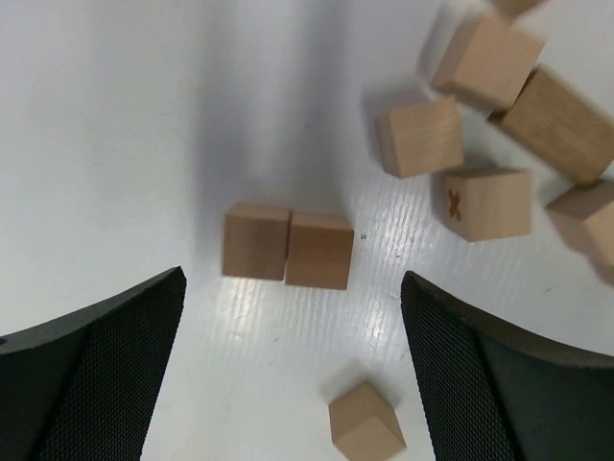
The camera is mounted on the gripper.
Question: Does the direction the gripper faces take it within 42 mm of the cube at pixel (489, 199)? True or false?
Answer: False.

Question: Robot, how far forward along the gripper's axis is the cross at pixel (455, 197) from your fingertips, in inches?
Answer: 2.0 in from the fingertips.

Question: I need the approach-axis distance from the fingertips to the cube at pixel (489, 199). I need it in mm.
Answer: The cube at pixel (489, 199) is 42 mm ahead.

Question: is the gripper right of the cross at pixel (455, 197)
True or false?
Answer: False.

